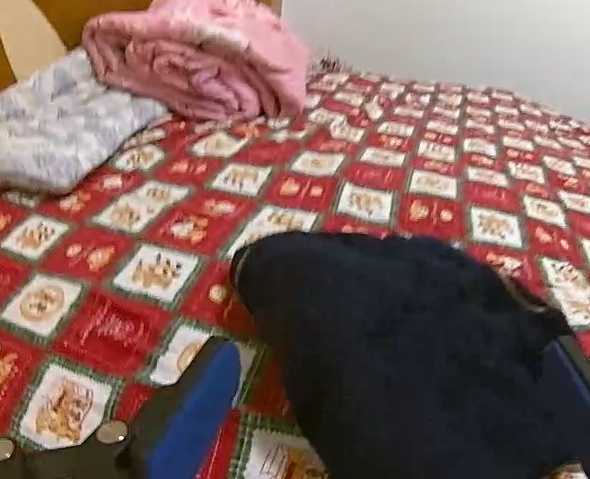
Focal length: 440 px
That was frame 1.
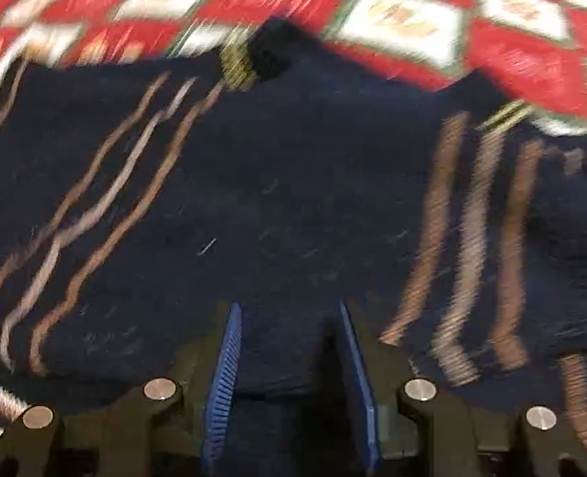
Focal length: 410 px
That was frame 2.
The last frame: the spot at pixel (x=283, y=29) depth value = 19.5 centimetres
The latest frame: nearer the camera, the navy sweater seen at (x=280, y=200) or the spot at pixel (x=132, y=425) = the spot at pixel (x=132, y=425)
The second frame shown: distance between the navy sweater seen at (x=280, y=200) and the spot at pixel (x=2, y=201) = 13.8 centimetres
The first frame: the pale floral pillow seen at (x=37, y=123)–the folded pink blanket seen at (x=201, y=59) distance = 35.2 centimetres
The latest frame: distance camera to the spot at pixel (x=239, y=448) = 12.1 centimetres
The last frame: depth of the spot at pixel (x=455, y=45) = 23.8 centimetres
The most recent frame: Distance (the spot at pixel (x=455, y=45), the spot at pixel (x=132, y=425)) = 27.5 centimetres
